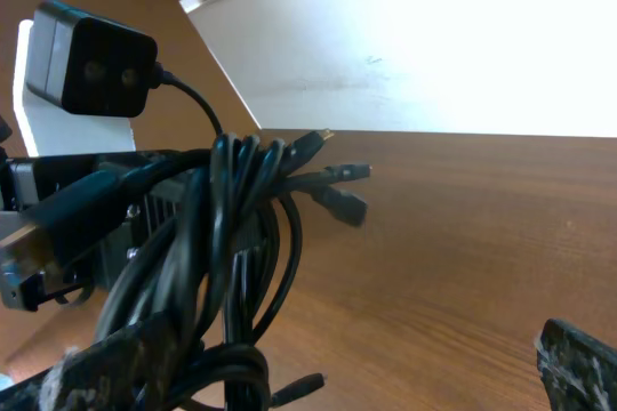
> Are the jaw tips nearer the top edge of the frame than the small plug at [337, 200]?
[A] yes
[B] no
B
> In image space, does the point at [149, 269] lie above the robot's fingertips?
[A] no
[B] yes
B
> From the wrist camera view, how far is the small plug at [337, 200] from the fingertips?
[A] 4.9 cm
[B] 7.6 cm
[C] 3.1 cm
B
